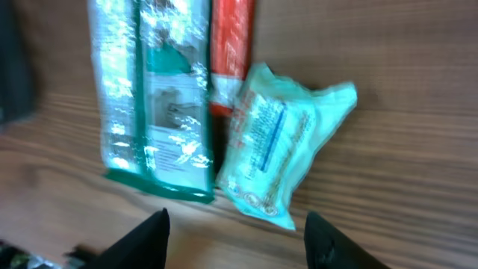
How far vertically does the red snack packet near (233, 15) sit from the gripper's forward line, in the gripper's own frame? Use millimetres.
up by 77

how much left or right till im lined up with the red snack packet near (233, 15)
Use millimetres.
left by 3

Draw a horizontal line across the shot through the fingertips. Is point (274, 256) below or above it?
below

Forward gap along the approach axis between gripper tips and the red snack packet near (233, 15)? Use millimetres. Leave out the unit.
130

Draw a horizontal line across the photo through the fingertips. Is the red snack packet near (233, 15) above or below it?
above

